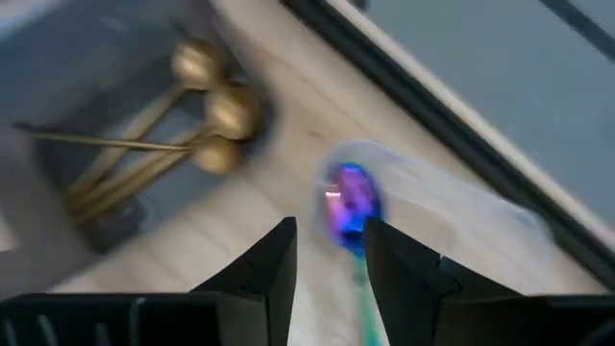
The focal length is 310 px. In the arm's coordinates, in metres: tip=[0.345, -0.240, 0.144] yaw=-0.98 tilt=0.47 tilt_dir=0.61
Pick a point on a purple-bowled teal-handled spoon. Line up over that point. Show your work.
Purple-bowled teal-handled spoon: pixel (353, 205)
Where the gripper would land: (319, 216)
Gap right in the image ≈ 0.022 m
Gap up in the image ≈ 0.009 m
Image right, in the arm's axes = (cos(yaw), sin(yaw)) = (cos(-0.98), sin(-0.98)) = (0.557, -0.830)
Image up, in the arm's axes = (-sin(yaw), cos(yaw)) = (0.830, 0.557)
Move = gap right × image right + gap up × image up = 0.022 × (0.557, -0.830) + 0.009 × (0.830, 0.557) = (0.020, -0.013) m
Target = tip + move = (0.345, -0.240) + (0.020, -0.013) = (0.365, -0.253) m
Length of the move = √(0.020² + (-0.013)²) = 0.024 m
Lined up before the move (within 0.02 m)? 0.024 ≥ 0.02, so no
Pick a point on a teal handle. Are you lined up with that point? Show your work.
Teal handle: pixel (370, 331)
Where the gripper would land: (319, 216)
Gap right in the image ≈ 0.041 m
Gap up in the image ≈ -0.091 m
Image right, in the arm's axes = (cos(yaw), sin(yaw)) = (cos(-0.98), sin(-0.98)) = (0.557, -0.830)
Image up, in the arm's axes = (-sin(yaw), cos(yaw)) = (0.830, 0.557)
Move = gap right × image right + gap up × image up = 0.041 × (0.557, -0.830) + (-0.091) × (0.830, 0.557) = (-0.053, -0.085) m
Target = tip + move = (0.345, -0.240) + (-0.053, -0.085) = (0.292, -0.325) m
Length of the move = √((-0.053)² + (-0.085)²) = 0.100 m
Lined up (within 0.02 m)? 0.100 ≥ 0.02, so no
